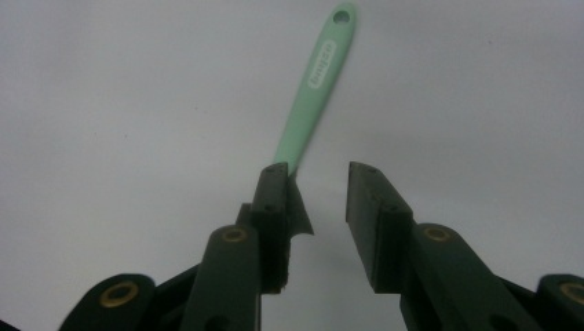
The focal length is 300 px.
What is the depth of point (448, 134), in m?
0.141
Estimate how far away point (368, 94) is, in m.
0.149
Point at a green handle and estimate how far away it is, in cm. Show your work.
Location: (334, 43)
Edge pixels: (302, 81), (330, 92)
Size in pixels = sqrt((330 - 302)^2 + (92 - 81)^2) = 30 px
Physical size: about 1.5 cm
Depth = focal length * physical size / size in pixels = 300 * 1.5 / 30 = 15.0 cm
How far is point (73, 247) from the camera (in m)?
0.188
